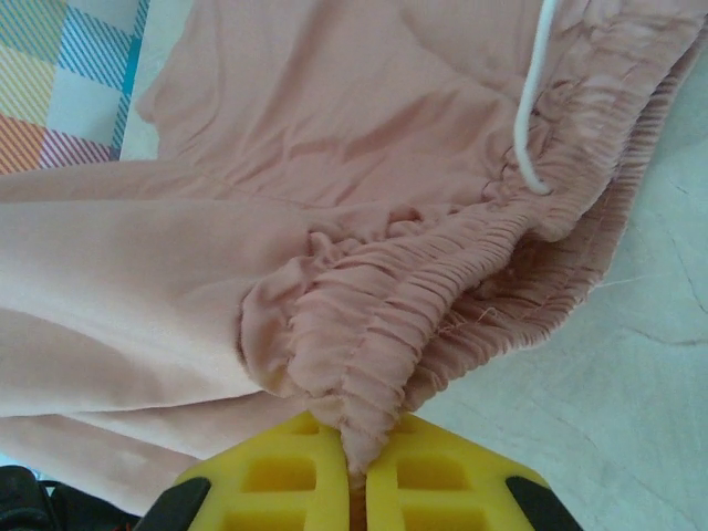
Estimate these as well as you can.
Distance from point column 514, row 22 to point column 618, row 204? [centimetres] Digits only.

10.4

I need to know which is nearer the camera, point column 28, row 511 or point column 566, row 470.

point column 566, row 470

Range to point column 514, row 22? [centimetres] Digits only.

20.9

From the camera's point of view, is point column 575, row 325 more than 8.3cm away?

Yes.

